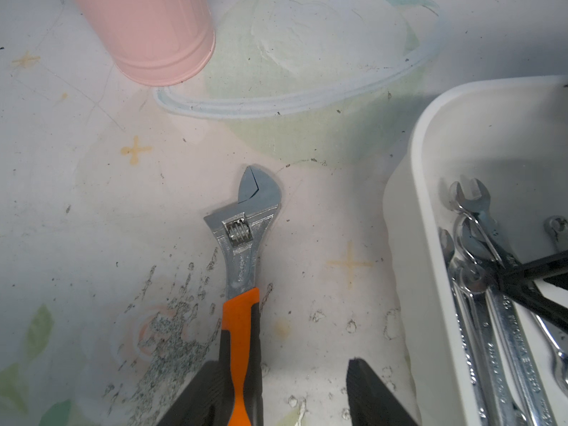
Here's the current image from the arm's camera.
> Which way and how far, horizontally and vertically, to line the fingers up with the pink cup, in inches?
left 3.5 in and up 4.9 in
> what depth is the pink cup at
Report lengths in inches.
6.7 in
